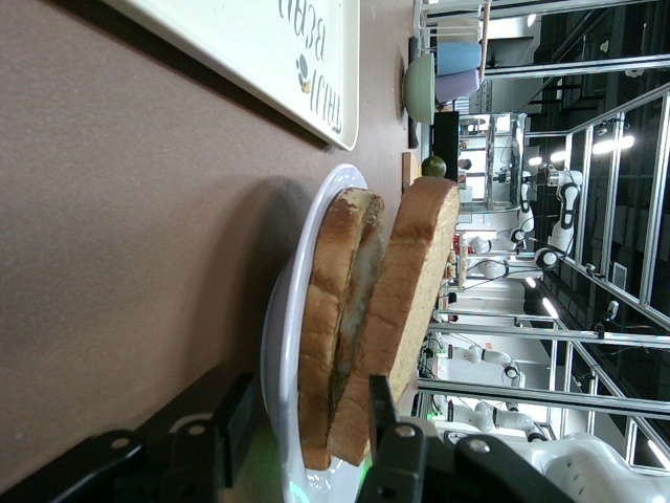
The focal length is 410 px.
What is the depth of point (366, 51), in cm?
45.0
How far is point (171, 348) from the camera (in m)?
0.139
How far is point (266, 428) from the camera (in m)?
0.215
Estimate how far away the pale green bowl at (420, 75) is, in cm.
74.3
